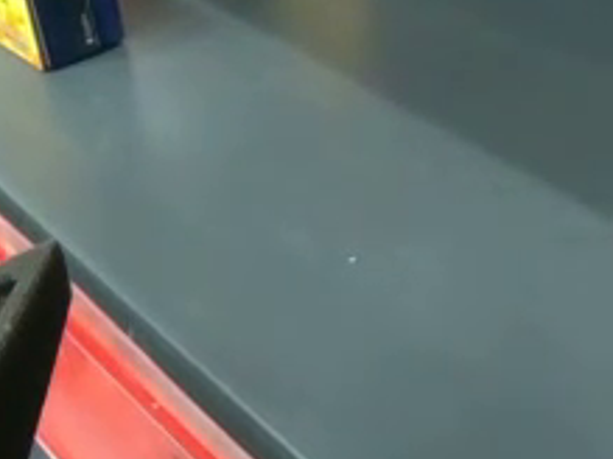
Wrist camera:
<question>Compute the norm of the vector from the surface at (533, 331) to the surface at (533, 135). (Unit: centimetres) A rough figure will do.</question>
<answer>It's about 9 cm.</answer>
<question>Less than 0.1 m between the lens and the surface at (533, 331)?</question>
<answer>No.</answer>
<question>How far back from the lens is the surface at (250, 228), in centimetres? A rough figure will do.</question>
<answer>It's 26 cm away.</answer>
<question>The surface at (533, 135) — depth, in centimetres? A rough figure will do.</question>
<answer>About 29 cm.</answer>
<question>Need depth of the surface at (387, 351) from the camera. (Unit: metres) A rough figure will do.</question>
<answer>It's about 0.21 m away.</answer>
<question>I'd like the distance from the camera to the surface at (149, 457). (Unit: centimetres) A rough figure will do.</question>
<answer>Somewhere near 20 cm.</answer>
